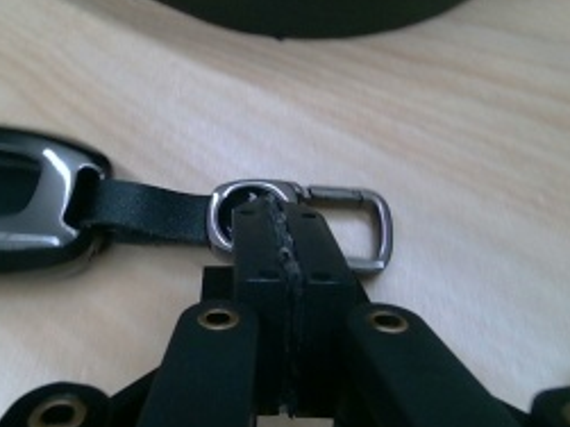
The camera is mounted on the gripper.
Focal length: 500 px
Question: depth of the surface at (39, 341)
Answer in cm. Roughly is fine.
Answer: 11

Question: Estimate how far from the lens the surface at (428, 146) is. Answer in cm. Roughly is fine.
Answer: 13

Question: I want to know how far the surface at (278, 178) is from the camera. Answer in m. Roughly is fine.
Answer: 0.13

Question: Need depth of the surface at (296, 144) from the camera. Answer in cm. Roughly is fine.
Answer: 13

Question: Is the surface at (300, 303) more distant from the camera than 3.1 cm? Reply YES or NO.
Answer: YES

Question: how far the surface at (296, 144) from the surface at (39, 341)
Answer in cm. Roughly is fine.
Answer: 8

